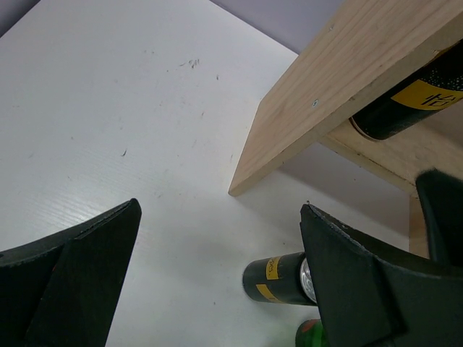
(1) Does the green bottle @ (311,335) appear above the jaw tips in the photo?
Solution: no
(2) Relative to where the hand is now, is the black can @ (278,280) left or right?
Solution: right
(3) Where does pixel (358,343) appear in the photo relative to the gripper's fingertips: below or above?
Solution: below
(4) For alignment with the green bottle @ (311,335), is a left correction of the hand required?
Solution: no
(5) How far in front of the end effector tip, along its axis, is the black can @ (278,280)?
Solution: approx. 2.9cm
